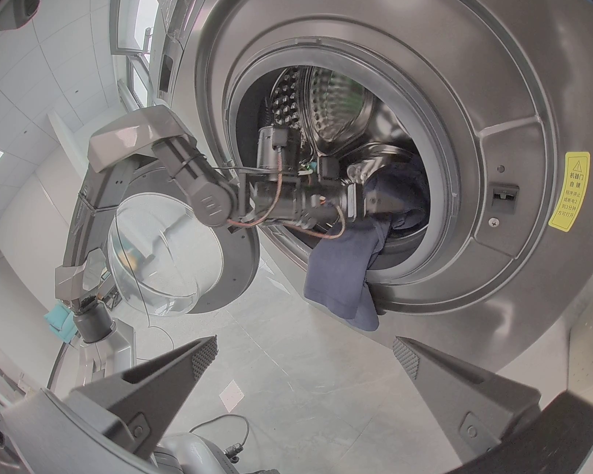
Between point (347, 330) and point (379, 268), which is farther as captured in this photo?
point (347, 330)

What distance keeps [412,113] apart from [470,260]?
135 millimetres

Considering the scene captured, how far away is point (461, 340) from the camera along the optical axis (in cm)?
19.3

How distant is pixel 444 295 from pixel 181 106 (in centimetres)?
51.3

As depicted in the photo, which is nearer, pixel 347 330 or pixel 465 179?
pixel 465 179

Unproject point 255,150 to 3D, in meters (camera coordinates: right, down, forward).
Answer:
(-0.070, -0.147, 0.303)

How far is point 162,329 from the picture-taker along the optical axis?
3.078ft

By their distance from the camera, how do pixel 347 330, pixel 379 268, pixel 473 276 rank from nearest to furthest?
1. pixel 473 276
2. pixel 379 268
3. pixel 347 330

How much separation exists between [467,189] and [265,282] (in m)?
0.901

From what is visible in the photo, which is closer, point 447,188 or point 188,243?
point 447,188

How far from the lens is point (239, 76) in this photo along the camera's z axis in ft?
0.529

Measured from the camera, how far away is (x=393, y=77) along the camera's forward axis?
3.56 inches

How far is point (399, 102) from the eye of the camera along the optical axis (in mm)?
98

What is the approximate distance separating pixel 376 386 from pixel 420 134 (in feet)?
1.759

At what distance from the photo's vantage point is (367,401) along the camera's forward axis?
0.352 meters

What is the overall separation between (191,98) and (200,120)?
0.135ft

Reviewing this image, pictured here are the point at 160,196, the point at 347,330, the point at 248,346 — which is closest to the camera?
the point at 160,196

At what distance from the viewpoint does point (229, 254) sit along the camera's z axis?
16.22 inches

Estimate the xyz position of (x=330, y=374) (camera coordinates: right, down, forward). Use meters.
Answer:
(0.094, 0.387, 0.454)

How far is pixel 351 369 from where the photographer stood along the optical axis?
44.1 cm

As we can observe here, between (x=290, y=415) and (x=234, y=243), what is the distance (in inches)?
19.43

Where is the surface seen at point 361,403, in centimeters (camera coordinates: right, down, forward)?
(16.0, 41.4, 35.6)

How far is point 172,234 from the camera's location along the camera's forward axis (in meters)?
0.350
